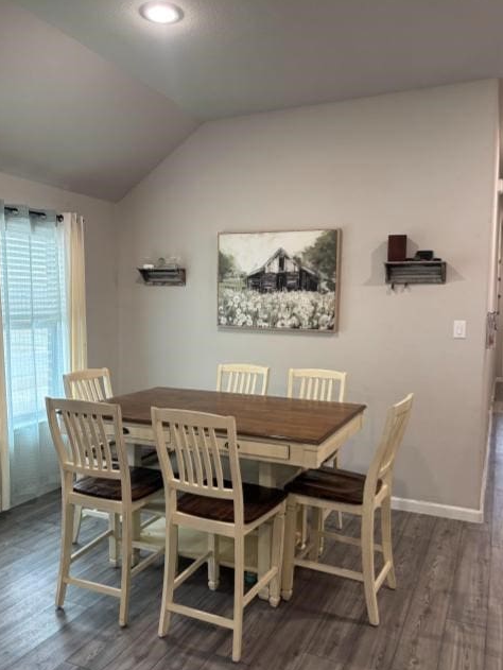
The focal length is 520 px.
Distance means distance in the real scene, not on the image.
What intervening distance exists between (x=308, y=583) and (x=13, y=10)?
3221mm

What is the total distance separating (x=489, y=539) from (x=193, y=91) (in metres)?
3.52

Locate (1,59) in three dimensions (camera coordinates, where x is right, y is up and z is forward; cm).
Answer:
(-133, 146, 275)

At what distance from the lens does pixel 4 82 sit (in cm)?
289

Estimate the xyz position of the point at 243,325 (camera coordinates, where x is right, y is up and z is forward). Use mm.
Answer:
(-64, 76, 4133)

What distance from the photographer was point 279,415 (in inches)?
106

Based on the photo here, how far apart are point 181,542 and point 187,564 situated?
0.39 ft

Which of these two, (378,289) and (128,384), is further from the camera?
(128,384)

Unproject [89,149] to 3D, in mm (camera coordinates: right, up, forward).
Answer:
(-1183, 1357, 3783)

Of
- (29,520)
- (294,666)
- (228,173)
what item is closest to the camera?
(294,666)

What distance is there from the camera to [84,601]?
2.50 m

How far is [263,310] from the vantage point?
13.3 ft

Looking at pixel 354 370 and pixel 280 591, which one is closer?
pixel 280 591

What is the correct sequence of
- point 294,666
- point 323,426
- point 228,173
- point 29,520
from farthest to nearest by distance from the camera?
1. point 228,173
2. point 29,520
3. point 323,426
4. point 294,666

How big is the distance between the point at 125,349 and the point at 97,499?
94.7 inches

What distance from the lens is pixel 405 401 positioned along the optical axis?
2.36 m

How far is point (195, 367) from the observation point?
4384 mm

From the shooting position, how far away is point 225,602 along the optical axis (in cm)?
247

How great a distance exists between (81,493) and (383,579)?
1.50m

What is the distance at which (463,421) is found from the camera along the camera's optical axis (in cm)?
347

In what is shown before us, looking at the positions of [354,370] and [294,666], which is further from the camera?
[354,370]

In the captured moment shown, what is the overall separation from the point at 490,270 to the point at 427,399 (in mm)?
977

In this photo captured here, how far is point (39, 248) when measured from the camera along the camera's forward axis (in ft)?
12.4
